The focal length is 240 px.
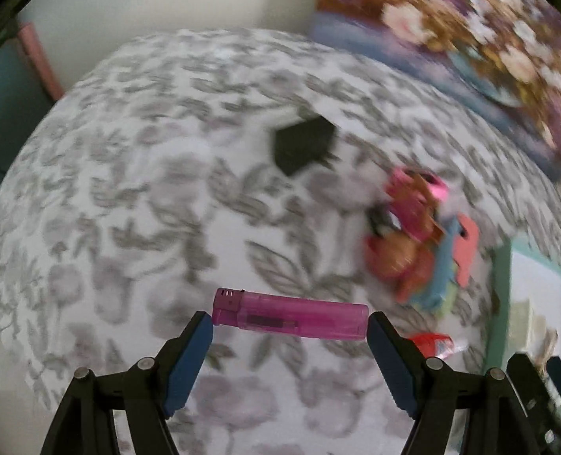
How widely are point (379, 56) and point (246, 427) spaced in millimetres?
514

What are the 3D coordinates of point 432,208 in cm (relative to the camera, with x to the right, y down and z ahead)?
(9.8, -1.4, 13.5)

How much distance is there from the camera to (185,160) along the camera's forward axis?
222 millimetres

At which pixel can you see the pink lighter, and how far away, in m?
(289, 314), 0.110 m

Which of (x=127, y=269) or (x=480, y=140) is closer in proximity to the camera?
(x=127, y=269)

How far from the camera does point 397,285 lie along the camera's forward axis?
0.584 feet

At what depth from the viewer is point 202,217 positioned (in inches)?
7.82

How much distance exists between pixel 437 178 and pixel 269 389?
9.55 inches

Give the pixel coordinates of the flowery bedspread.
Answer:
(131, 217)

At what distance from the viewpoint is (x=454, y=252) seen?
0.170 meters

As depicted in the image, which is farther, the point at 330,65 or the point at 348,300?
the point at 330,65

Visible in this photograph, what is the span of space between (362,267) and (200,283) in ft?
0.421

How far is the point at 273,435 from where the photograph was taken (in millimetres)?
130

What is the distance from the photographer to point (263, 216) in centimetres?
20.0

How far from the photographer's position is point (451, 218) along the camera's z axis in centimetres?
18.7

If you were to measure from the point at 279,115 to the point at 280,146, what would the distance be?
76 millimetres

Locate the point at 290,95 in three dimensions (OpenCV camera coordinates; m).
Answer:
(0.011, -0.162, 0.264)

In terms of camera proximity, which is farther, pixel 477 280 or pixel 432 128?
pixel 432 128

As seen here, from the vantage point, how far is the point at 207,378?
148 mm
